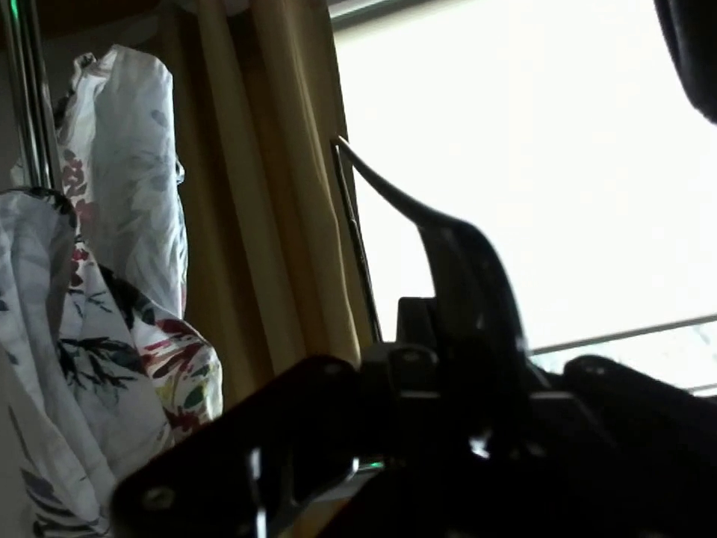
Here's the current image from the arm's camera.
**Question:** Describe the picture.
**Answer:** A tilted view looks past a dark mechanical gripper toward a bright, shaded window with tan curtains, with floral fabric hanging on the left.

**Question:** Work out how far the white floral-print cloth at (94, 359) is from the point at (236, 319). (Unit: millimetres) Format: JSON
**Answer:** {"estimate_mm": 866}

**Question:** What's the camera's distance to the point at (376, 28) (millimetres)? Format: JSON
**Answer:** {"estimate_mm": 1424}

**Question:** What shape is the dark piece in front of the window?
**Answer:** It is curved, tapering to a thin point at its upper left.

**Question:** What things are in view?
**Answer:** In view are white floral-print fabric, a shiny metal pole, tan curtains, a bright window with a pale shade, and dark gripper parts.

